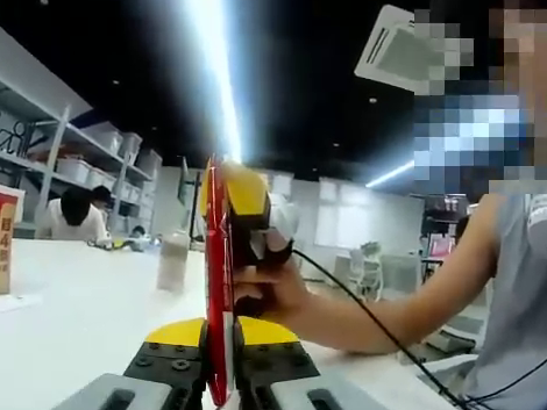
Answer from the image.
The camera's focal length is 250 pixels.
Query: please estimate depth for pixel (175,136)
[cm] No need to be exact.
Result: 395 centimetres
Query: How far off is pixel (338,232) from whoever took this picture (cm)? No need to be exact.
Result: 484 centimetres
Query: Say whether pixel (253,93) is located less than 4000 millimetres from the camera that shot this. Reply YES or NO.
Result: YES
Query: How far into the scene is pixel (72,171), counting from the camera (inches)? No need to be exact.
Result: 79 inches
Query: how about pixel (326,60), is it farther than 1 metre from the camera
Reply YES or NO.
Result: YES
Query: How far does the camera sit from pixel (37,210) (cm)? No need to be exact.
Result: 145 centimetres
